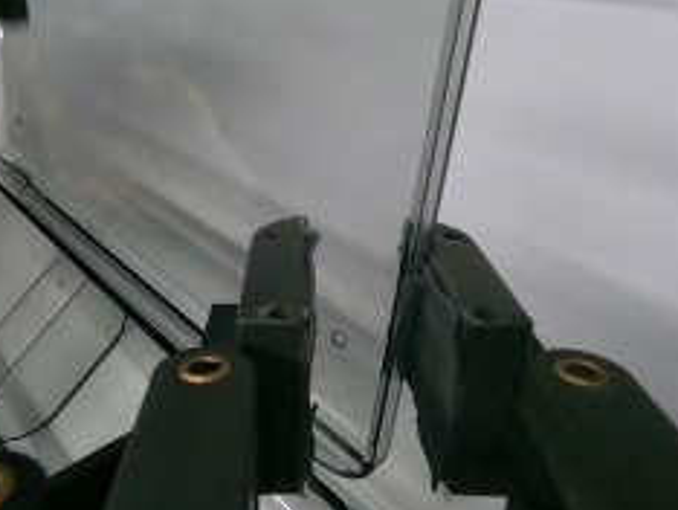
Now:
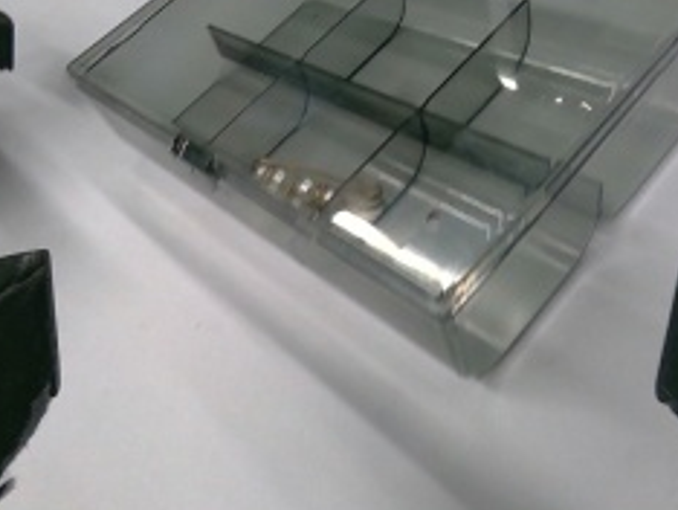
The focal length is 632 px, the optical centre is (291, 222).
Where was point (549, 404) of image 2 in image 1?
out of view
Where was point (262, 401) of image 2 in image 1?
out of view
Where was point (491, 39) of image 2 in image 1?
hidden
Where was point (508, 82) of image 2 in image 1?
hidden
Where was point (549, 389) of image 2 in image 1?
out of view
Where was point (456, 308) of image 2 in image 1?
out of view
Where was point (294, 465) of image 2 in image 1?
out of view
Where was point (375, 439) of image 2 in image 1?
out of view
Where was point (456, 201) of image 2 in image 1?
out of view
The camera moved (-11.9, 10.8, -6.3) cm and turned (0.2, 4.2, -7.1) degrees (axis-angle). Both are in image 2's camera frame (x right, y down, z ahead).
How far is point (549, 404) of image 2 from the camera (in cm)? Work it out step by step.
Match in image 1: out of view, so can't triangulate
Depth by eye: about 16.0 cm
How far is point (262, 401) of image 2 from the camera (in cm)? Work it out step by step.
Match in image 1: out of view, so can't triangulate
Depth by eye: about 18.8 cm
